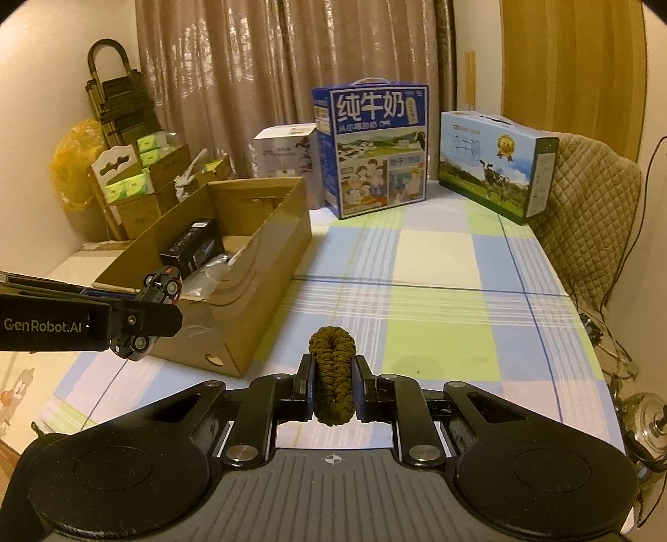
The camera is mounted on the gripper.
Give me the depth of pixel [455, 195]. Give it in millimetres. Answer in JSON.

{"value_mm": 725}

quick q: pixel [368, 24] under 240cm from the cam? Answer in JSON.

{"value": true}

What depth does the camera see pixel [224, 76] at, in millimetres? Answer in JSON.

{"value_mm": 1445}

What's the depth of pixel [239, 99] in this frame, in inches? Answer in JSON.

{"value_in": 59.0}

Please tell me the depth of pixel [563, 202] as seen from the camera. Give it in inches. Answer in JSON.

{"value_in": 25.9}

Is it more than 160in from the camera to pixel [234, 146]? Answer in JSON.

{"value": false}

